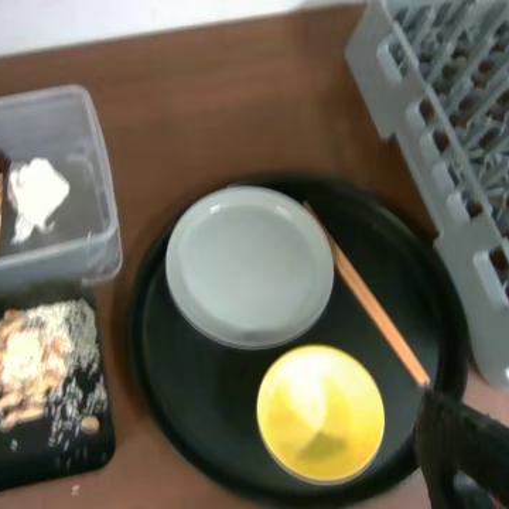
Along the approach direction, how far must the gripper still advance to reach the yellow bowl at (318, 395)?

28.8 centimetres

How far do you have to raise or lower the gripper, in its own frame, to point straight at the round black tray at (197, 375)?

down: 25.9 centimetres

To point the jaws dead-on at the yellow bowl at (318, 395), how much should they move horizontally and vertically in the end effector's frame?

right: 12.5 centimetres, down: 26.3 centimetres

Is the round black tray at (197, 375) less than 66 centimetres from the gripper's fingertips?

yes

